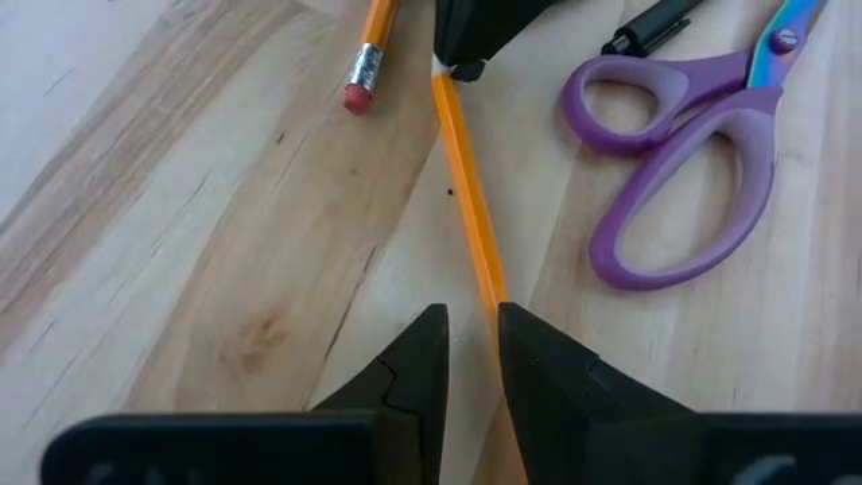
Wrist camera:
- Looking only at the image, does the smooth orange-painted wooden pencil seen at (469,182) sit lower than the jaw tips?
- No.
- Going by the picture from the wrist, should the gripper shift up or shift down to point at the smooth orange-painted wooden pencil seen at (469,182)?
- Up, in the camera frame.
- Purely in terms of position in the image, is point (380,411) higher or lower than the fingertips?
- Point (380,411) is lower in the image.
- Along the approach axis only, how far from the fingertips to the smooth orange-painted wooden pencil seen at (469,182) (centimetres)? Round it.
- Roughly 3 cm.
